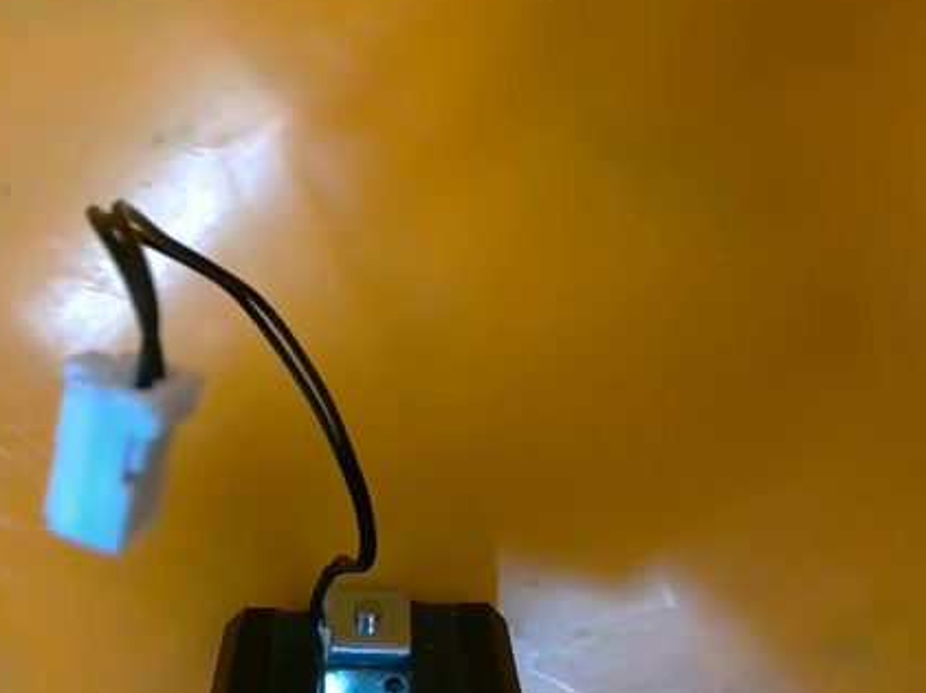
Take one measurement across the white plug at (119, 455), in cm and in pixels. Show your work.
Real size ~ 1.3 cm
Endpoints: (56, 441), (163, 466)
Apparent size = sqrt((163 - 56)**2 + (466 - 441)**2) = 110 px
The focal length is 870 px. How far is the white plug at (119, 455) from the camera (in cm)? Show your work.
Depth = focal length * real size / apparent size = 870 * 1.3 / 110 = 10.3 cm
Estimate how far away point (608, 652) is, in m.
0.103
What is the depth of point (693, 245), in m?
0.092
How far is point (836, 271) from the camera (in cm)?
9.1
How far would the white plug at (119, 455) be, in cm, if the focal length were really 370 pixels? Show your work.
Depth = focal length * real size / apparent size = 370 * 1.3 / 110 = 4.4 cm
